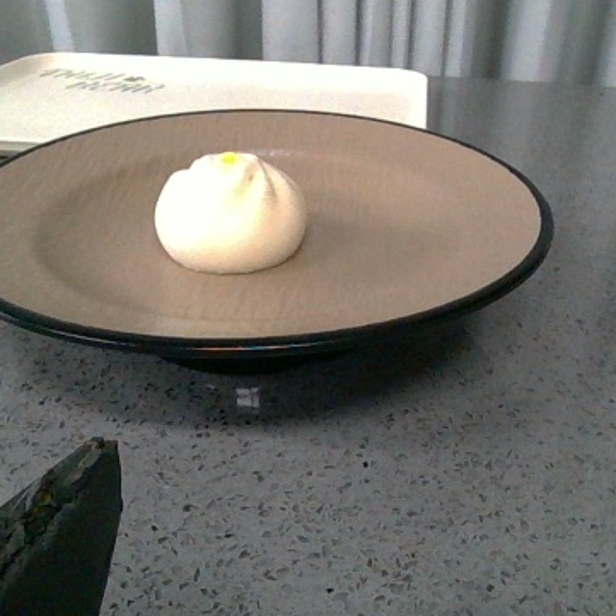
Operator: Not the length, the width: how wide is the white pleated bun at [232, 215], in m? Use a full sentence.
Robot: A grasp on the white pleated bun at [232, 215] requires a jaw opening of about 0.058 m.
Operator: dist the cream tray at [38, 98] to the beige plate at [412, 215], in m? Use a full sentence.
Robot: Measured point to point, the cream tray at [38, 98] and the beige plate at [412, 215] are 0.419 m apart.
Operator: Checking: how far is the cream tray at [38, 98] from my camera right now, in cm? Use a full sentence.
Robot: The camera is separated from the cream tray at [38, 98] by 57.3 cm.
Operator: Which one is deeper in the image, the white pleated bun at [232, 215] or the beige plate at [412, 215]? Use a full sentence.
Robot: Depth comparison of the beige plate at [412, 215] and the white pleated bun at [232, 215]: the farther is the beige plate.
